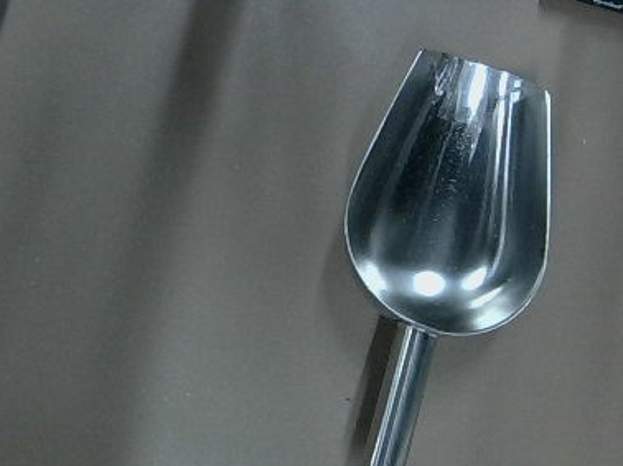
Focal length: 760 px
How far away does the point at column 577, row 409 sit from the point where this was shot (cm)? No need to be exact.
Answer: Depth: 40 cm.
Let me know the depth of the point at column 541, row 455. (Unit: cm) No need to be exact.
Answer: It's 40 cm away.
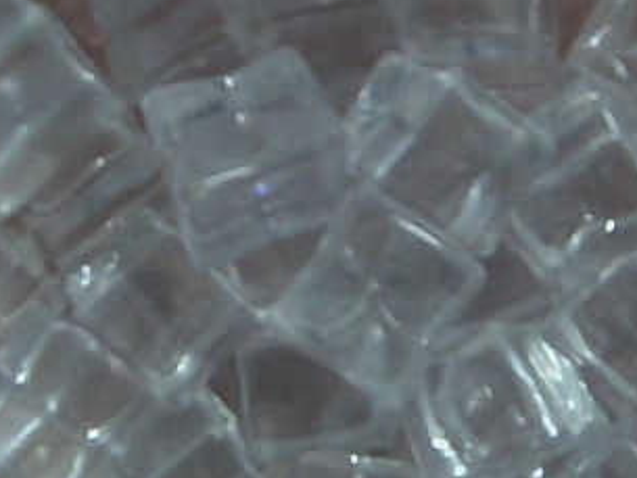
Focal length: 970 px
How far away does the point at column 387, row 362 sit from the point where this was shot (cm)? No need to be exact.
Answer: Depth: 14 cm.
Let me know the depth of the point at column 546, row 80. (Unit: cm) No need to be exact.
Answer: It's 14 cm away.
